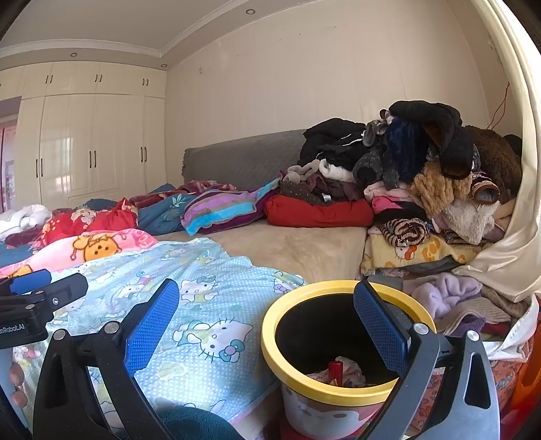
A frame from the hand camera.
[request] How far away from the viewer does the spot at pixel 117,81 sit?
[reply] Around 2022 millimetres.
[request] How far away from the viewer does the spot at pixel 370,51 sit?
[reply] Around 1293 millimetres.
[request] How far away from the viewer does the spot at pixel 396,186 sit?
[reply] Around 775 millimetres.
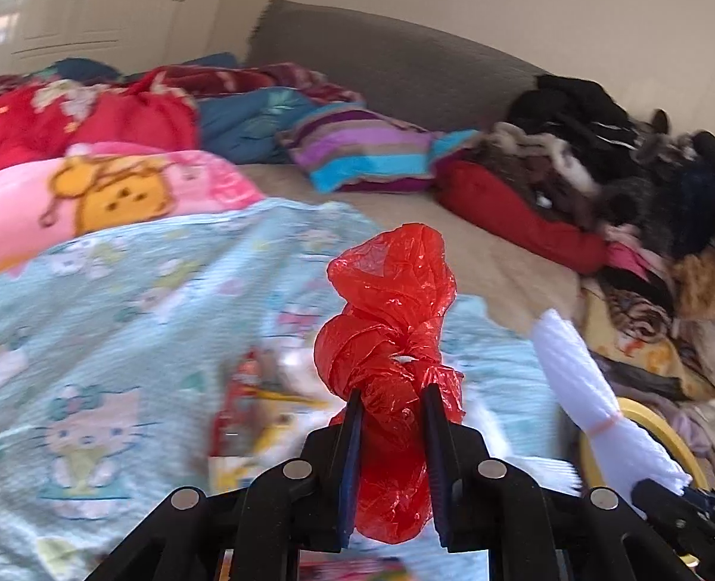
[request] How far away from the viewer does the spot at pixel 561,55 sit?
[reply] Around 1286 millimetres.
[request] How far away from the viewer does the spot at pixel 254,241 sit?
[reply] Around 481 millimetres.
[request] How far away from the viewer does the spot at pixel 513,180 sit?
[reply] Around 895 millimetres.
